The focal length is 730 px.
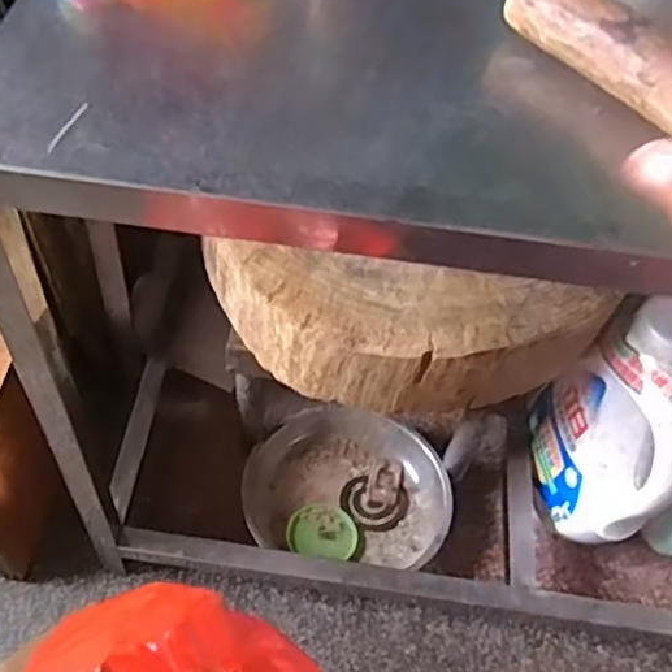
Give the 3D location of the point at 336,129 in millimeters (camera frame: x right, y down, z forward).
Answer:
(-2, -91, 350)

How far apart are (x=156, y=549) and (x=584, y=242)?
48.0 cm

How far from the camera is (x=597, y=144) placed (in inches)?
14.51

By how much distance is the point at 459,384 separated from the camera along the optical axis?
23.01 inches

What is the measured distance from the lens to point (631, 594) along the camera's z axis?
2.498 ft

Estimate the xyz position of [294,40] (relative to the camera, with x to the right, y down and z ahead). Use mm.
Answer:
(-24, -148, 398)

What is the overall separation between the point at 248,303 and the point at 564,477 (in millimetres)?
353

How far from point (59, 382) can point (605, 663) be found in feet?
1.922

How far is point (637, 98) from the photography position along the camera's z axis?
14.27 inches

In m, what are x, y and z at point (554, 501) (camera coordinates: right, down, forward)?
(0.212, 0.168, 0.734)

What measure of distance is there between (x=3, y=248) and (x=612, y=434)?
0.533 meters

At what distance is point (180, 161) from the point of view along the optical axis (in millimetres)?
323

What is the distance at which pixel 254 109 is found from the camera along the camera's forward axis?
354 mm

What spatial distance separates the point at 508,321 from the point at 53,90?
1.187 ft

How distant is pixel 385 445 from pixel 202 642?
46.1 centimetres

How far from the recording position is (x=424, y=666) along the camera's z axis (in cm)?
68.0

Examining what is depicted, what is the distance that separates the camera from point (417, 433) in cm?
80.0

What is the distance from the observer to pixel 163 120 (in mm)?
342
